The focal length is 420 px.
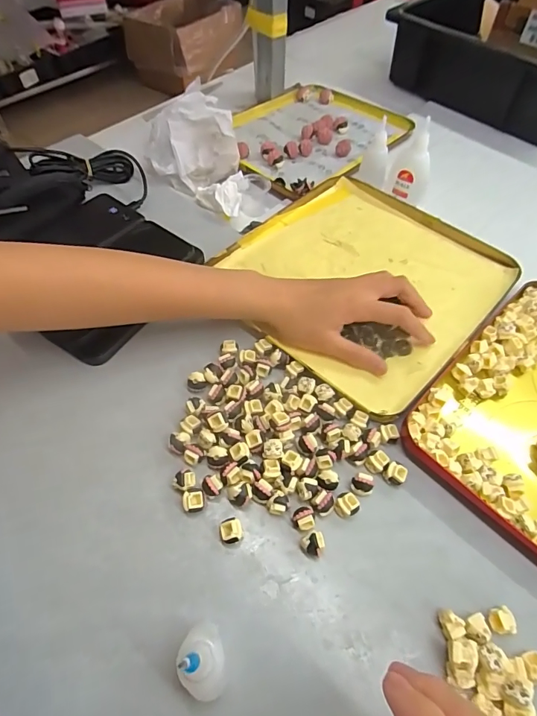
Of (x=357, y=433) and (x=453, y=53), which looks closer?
(x=357, y=433)

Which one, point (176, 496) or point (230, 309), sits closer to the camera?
point (176, 496)

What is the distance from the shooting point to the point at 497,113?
24.58 inches

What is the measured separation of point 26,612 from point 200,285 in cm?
25.4

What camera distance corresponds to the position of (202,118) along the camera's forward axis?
508 mm

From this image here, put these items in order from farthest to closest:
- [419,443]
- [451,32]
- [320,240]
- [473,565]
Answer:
[451,32]
[320,240]
[419,443]
[473,565]

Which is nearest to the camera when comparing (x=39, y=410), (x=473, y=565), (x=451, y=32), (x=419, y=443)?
(x=473, y=565)

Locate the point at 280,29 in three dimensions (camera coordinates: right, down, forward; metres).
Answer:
(0.016, -0.438, 0.577)

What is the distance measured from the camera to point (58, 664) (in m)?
0.242

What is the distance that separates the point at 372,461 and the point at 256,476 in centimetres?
8.9

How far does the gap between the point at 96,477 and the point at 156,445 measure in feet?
0.163

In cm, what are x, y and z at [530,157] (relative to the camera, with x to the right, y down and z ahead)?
(36.5, -27.6, 58.8)

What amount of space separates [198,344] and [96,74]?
2558 mm

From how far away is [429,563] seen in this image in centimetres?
27.7

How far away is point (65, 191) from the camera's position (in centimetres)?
45.2

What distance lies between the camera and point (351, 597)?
0.881 ft

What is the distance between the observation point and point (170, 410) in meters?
0.347

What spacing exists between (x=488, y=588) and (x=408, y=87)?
72.6 cm

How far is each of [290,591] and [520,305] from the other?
0.335 metres

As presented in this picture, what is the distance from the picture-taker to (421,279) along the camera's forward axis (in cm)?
43.2

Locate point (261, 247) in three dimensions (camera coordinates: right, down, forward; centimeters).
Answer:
(-0.7, -11.8, 45.8)

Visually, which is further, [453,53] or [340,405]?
[453,53]

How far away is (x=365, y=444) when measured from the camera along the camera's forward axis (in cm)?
31.9
